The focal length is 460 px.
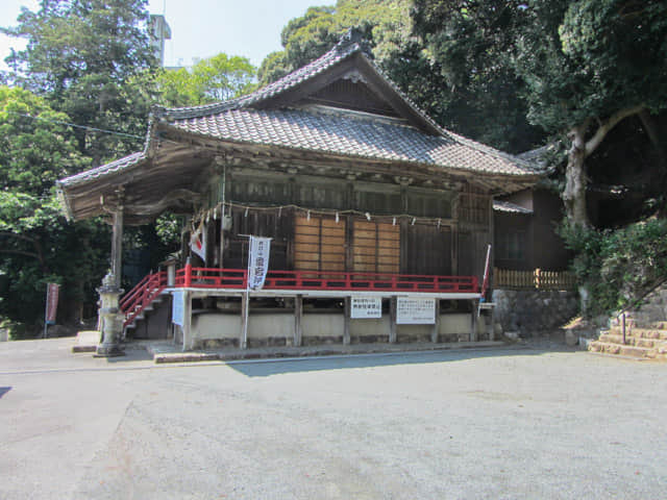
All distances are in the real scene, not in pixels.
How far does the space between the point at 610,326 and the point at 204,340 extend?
41.4 feet

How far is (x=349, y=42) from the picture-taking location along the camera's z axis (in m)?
16.5

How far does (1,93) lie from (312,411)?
2915 cm

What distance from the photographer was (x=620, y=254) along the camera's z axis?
15.7 metres

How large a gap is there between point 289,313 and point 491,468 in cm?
958

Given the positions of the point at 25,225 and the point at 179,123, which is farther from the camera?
the point at 25,225

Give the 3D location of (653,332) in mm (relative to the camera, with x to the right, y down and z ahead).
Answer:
(8942, 2312, 12906)

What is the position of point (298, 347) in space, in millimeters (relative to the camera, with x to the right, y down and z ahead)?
(-998, 2787, 13227)

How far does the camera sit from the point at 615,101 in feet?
54.7

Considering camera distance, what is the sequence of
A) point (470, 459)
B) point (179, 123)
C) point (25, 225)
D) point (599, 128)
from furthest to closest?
point (25, 225), point (599, 128), point (179, 123), point (470, 459)

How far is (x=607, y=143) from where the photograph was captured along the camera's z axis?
22.5 m

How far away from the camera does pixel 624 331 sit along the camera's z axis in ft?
43.8

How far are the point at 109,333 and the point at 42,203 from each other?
15.1 meters

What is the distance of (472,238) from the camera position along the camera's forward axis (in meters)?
16.9

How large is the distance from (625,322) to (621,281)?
7.71 ft

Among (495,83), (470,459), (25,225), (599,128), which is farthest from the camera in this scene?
(495,83)

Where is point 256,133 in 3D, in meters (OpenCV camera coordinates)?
(-2.14, -3.24, 12.91)

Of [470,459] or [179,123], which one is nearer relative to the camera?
[470,459]

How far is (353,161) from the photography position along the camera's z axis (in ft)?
46.2

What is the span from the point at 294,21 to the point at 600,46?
2900 cm

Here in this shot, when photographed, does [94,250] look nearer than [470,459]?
No

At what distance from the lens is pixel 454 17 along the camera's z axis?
2411 centimetres

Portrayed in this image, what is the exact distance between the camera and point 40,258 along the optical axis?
23938 mm
